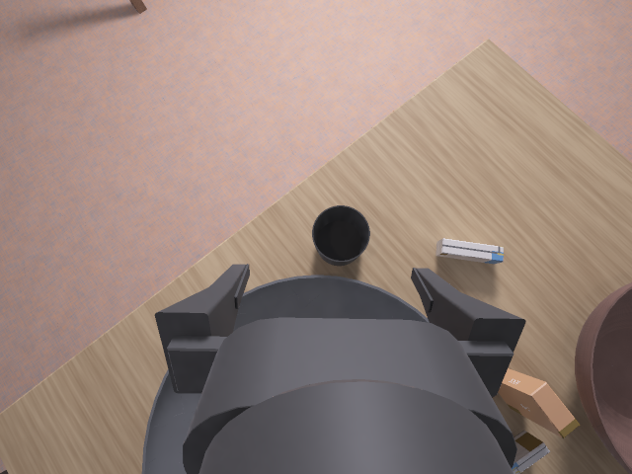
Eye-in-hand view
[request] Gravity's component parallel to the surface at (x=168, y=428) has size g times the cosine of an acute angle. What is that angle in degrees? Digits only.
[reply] 50
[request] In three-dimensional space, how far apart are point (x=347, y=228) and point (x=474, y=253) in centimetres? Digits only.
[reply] 12.2
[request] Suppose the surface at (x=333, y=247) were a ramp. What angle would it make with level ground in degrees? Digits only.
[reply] 0
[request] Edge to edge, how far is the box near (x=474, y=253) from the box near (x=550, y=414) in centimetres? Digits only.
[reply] 9.4
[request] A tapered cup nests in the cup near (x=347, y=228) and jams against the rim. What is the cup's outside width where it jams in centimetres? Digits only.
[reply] 4.9
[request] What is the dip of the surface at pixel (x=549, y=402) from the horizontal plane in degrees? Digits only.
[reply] 0
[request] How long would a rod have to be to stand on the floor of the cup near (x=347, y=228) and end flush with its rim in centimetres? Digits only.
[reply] 4.2
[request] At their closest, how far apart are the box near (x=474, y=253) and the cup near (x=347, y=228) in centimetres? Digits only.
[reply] 7.3
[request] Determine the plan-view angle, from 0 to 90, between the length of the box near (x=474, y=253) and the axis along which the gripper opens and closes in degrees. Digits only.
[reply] 8
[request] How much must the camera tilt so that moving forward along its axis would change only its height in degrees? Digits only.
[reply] 12
